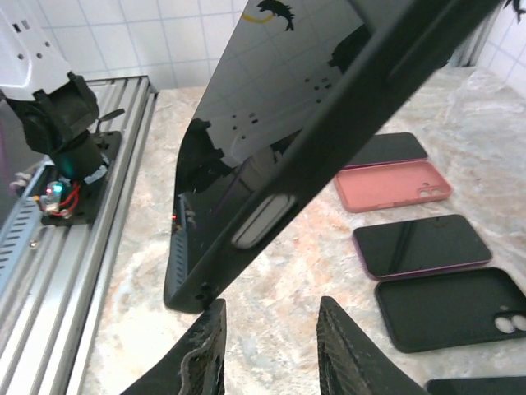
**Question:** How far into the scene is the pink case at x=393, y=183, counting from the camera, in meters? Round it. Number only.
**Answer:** 0.45

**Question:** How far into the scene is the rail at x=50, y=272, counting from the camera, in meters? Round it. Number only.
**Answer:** 0.38

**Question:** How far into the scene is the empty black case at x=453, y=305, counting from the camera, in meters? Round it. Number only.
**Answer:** 0.33

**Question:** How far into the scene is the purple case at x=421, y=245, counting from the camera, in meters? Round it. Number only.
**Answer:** 0.37

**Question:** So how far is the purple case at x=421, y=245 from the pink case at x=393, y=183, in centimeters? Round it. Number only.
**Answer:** 11

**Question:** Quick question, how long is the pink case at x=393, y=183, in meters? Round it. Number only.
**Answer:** 0.15

